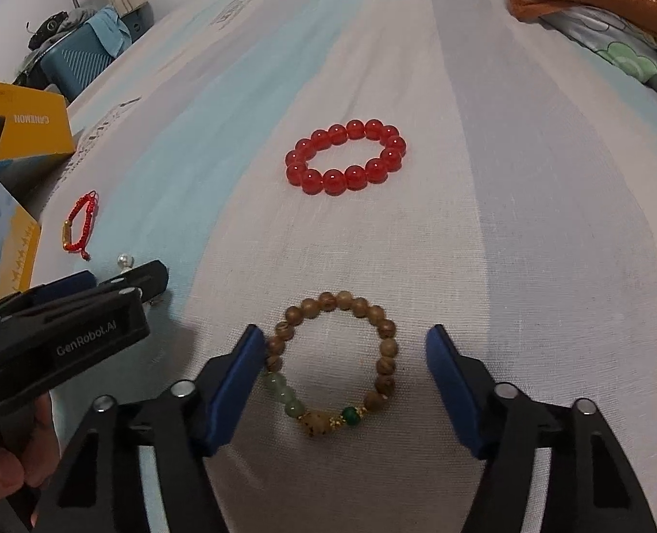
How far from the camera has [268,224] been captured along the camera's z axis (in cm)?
16.8

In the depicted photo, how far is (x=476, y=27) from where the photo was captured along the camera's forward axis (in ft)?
1.07

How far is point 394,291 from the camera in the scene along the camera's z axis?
135 millimetres

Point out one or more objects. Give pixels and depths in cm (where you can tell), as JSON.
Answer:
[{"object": "bed", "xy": [534, 241], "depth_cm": 13.3}, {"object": "wooden bead bracelet", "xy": [336, 367]}]

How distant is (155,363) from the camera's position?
0.440ft

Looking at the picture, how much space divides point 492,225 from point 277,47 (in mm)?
400

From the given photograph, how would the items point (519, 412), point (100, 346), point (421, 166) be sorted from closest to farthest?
point (519, 412) → point (100, 346) → point (421, 166)

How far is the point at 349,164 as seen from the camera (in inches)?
7.22

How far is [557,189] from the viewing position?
14.6cm

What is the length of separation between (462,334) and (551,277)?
2.40 inches

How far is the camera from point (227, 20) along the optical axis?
53.5 cm

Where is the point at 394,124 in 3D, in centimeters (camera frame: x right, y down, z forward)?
(4.8, -10.6, 20.0)

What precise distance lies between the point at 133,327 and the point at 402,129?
20.3 centimetres

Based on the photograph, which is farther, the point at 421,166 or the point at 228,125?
the point at 228,125

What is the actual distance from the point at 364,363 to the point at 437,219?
0.09 m

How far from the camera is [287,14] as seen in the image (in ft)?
1.50

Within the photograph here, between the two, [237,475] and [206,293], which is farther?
[206,293]

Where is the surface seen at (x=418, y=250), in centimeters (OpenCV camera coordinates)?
(4.5, -0.8, 14.3)
